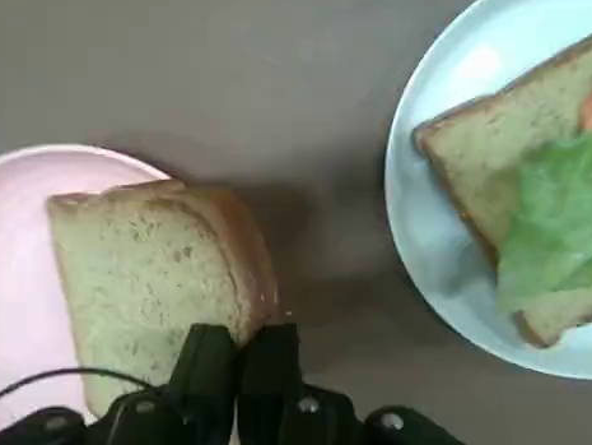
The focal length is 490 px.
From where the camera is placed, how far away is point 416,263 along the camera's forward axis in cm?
23.1

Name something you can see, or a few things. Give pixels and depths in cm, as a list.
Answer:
- small round white plate [462, 75]: 22.3 cm
- square tan-brown bread slice [150, 286]: 15.3 cm

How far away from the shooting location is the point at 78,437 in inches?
3.81

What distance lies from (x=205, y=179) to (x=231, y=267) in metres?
0.118

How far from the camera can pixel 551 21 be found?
215 mm

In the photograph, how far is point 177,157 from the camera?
0.252 m

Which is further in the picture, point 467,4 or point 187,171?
point 187,171

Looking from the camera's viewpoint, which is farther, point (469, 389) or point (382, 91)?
point (469, 389)

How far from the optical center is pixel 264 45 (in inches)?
9.31

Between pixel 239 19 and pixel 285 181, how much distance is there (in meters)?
0.083

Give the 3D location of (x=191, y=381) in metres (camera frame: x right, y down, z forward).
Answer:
(-0.024, 0.036, 0.114)

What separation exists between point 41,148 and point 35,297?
0.298 ft

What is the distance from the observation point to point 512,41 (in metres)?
0.218

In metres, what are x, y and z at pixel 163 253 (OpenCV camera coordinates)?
(-0.040, 0.009, 0.149)

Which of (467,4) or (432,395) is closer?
(467,4)

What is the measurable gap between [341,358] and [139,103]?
0.170 m

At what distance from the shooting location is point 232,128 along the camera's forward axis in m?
0.246

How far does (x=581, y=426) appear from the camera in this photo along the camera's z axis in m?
0.258
